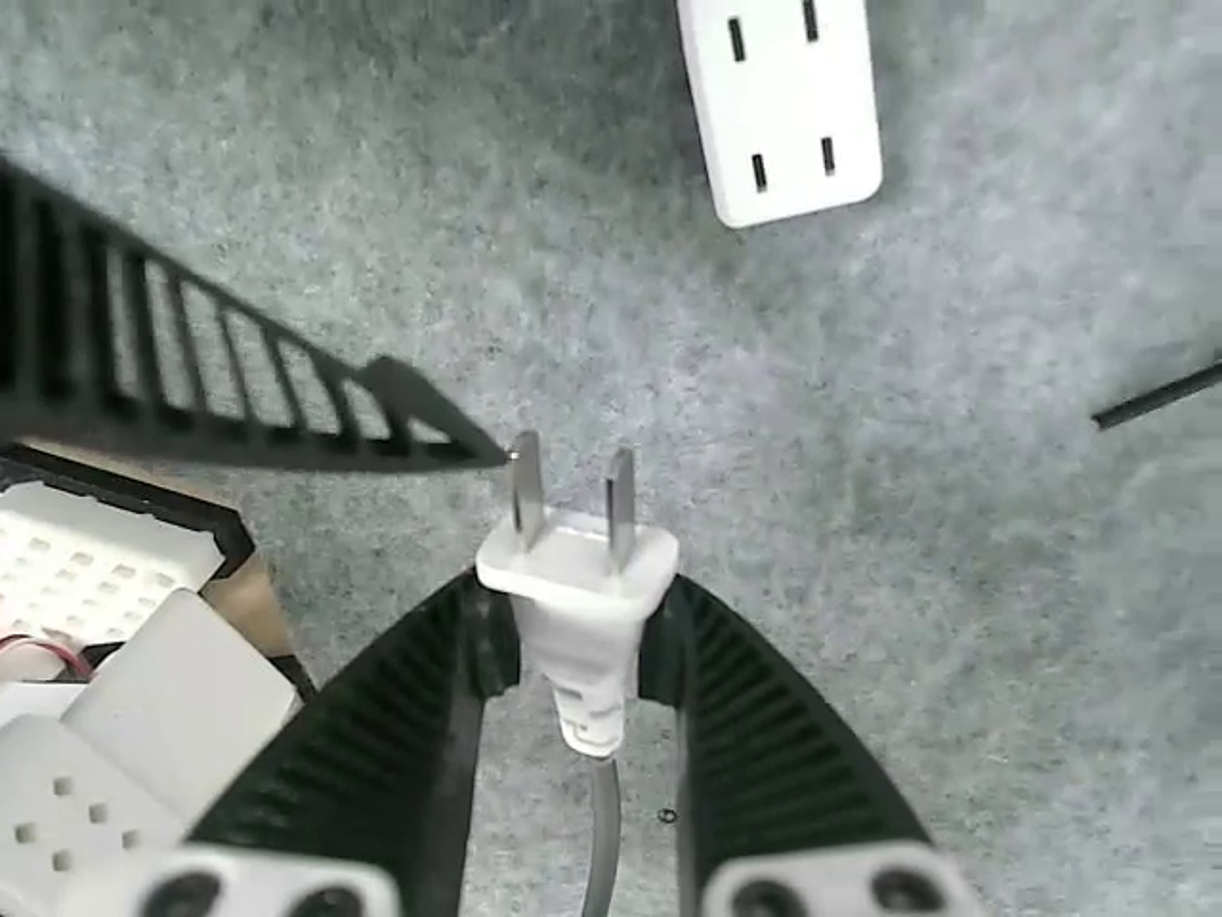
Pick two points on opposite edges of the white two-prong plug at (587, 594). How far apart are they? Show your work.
Real size ~ 2.3 cm
Edge pixels: (476, 559), (651, 615)
Apparent size = sqrt((651 - 476)**2 + (615 - 559)**2) = 184 px
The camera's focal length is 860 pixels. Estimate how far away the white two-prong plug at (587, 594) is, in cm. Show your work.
Depth = focal length * real size / apparent size = 860 * 2.3 / 184 = 10.7 cm
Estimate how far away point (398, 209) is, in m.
0.180
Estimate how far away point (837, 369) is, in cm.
18.7
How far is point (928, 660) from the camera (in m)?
0.223
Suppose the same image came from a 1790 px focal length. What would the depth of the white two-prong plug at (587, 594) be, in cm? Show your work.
Depth = focal length * real size / apparent size = 1790 * 2.3 / 184 = 22.4 cm
